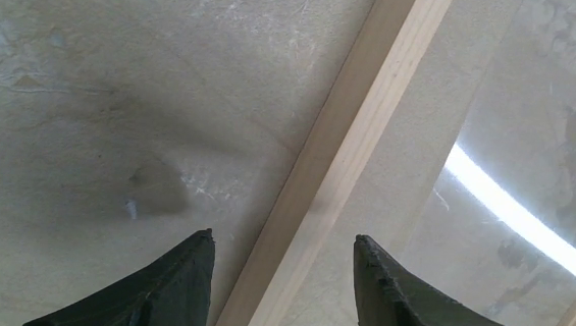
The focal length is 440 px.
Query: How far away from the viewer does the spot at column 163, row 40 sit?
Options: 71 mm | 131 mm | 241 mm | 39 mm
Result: 131 mm
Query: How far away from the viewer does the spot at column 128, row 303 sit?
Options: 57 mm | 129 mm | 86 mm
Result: 86 mm
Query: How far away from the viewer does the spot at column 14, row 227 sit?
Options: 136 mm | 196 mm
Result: 136 mm
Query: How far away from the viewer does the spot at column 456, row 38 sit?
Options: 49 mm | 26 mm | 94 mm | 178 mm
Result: 178 mm
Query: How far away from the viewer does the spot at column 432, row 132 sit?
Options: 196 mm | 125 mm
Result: 196 mm
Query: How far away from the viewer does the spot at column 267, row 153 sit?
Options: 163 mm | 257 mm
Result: 163 mm
